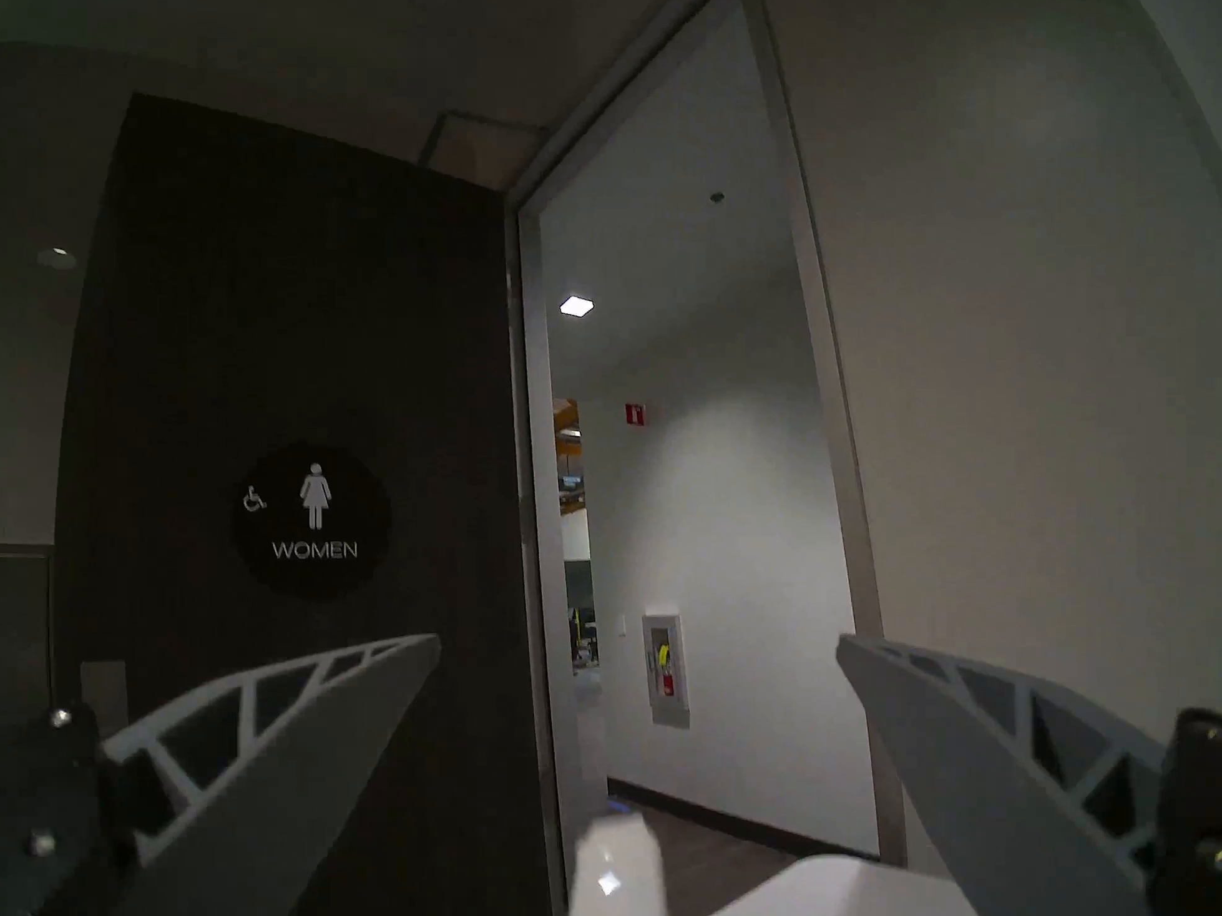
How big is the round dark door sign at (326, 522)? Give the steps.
Physical span ≈ 29.2 cm
Edges: (231, 511), (388, 530)
Span in the image = √((388 - 231)² + (530 - 511)²) = 158 px
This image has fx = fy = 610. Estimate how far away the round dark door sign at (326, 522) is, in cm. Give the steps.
Depth = focal length × physical span / span in the image = 610 × 29.2 / 158 = 112.7 cm
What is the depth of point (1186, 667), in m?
0.441
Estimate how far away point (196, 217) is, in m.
1.088
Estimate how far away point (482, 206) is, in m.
1.547
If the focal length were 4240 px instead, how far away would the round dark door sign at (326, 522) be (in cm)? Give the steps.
Depth = focal length × physical span / span in the image = 4240 × 29.2 / 158 = 783.6 cm
